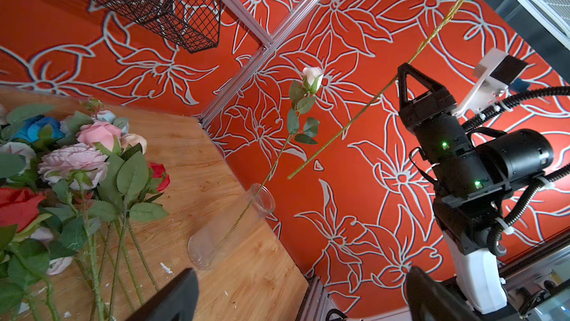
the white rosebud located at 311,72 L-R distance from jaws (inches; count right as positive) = +1.2
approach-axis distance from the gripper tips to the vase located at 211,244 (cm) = 26.6
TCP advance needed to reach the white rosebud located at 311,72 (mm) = 439
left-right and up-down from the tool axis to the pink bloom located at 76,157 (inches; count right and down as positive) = (-13.0, +2.3)
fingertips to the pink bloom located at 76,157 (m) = 0.403
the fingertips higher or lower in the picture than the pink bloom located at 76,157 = lower
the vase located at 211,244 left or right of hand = left
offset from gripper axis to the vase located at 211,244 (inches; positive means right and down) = (-7.2, +10.7)
